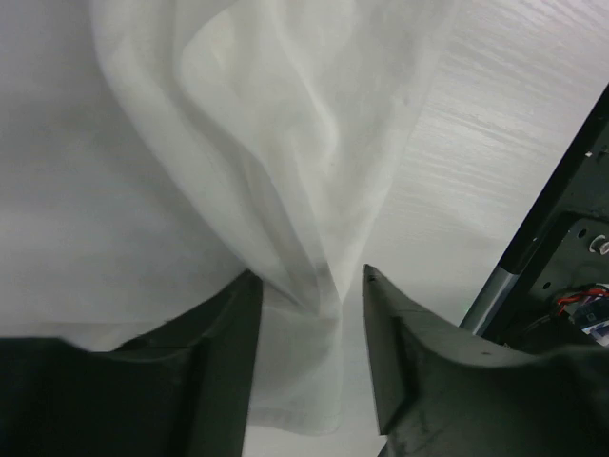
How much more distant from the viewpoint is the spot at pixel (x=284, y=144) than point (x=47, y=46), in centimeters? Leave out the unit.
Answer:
2.9
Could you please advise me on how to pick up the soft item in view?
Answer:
Gently pinch one of its raised folds and lift slowly so that it doesn't slip or snag.
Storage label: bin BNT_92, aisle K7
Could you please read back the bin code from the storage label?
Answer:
BNT_92
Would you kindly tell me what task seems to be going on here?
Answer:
The gripper seems to be handling a piece of white fabric, perhaps to fold or straighten it.
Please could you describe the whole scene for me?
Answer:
A creased white cloth lies on a pale surface with faint wood-like grain. Two dark gripper fingers reach in from the bottom of the view. On the right there is a black piece of equipment with a screw and some red wires.
